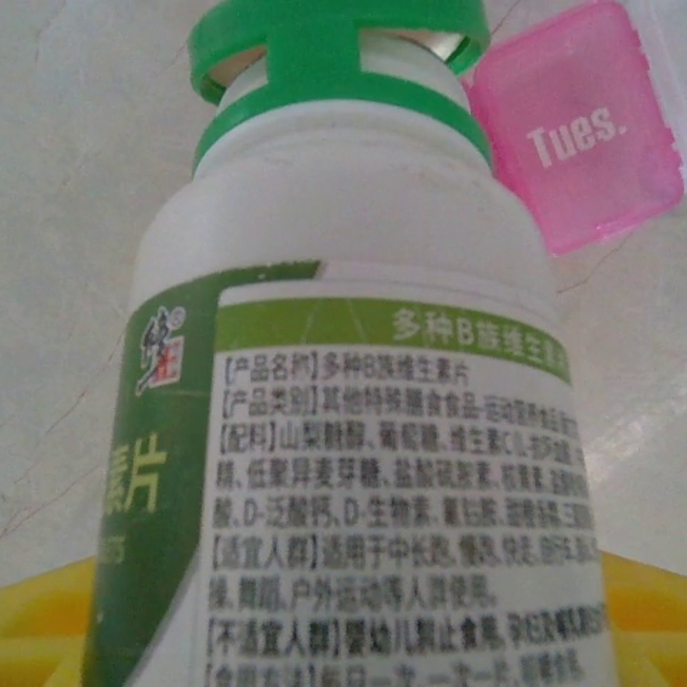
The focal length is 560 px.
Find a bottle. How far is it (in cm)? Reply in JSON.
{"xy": [345, 504], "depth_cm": 3.9}
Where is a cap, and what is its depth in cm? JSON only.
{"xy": [307, 39], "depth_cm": 5.8}
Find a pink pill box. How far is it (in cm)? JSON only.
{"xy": [564, 103], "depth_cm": 9.9}
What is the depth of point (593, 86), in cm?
9.9
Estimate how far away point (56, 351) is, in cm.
14.2
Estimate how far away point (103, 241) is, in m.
0.14
